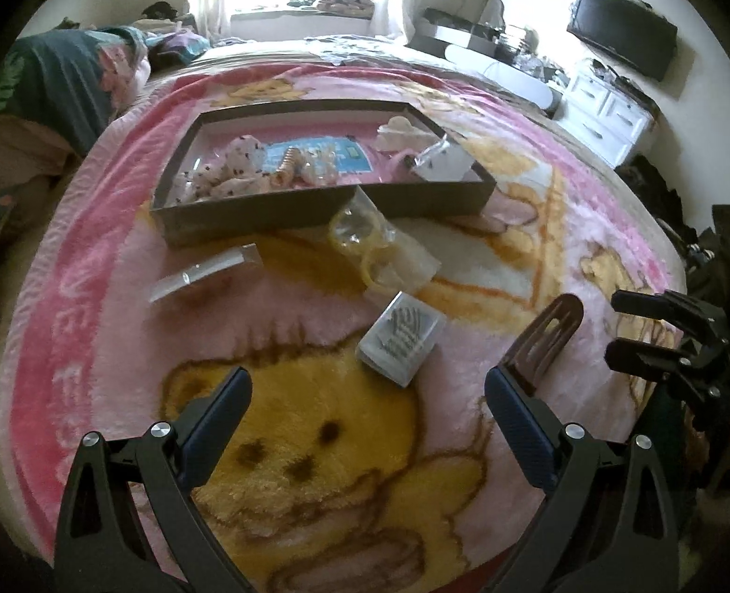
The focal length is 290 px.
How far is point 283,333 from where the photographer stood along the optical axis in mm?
164

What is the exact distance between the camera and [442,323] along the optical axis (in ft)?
0.507

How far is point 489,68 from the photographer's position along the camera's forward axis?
141.4 cm

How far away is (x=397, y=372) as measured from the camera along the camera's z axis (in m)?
0.143

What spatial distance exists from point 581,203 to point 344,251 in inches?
16.77

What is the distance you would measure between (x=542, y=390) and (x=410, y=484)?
4.30 inches

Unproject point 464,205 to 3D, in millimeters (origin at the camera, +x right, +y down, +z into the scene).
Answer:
(94, -86, 252)

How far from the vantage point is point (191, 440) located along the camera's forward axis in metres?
0.064

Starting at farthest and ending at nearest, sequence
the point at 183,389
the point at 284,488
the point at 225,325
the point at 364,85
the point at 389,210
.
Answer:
the point at 364,85 > the point at 389,210 > the point at 225,325 > the point at 183,389 > the point at 284,488

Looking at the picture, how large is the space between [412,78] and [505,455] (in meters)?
0.811

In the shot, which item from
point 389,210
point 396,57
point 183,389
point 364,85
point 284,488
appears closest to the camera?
point 284,488

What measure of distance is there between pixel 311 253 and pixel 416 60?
120.9 cm

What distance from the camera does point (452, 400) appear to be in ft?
0.487

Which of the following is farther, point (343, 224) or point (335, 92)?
point (335, 92)

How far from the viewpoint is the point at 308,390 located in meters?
0.145

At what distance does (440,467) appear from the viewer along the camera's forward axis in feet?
0.419

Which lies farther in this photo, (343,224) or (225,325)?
(343,224)

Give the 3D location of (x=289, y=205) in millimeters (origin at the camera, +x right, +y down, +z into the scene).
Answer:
(-55, -66, 197)

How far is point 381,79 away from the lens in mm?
546

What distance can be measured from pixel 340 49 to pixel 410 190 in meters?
1.141

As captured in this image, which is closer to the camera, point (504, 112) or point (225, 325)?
point (225, 325)

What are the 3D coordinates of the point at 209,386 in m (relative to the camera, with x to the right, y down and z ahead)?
(-0.085, 0.050, 0.136)
